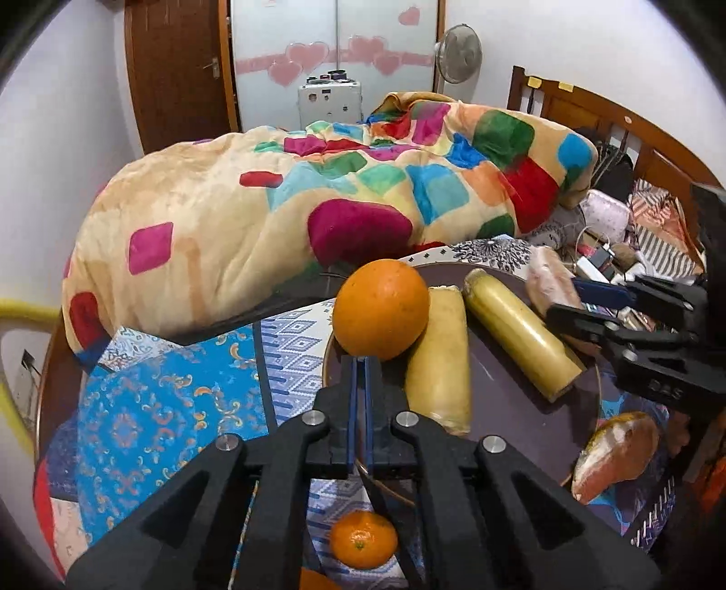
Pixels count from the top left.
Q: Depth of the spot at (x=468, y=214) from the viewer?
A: 45.2 cm
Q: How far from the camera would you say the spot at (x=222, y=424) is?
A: 15.3 cm
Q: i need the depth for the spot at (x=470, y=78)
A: 132.7 cm
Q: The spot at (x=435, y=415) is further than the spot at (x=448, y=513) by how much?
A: 8.1 cm
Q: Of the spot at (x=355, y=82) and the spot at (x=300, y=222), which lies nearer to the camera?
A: the spot at (x=300, y=222)
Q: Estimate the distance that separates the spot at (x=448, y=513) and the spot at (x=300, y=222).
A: 34.9 cm
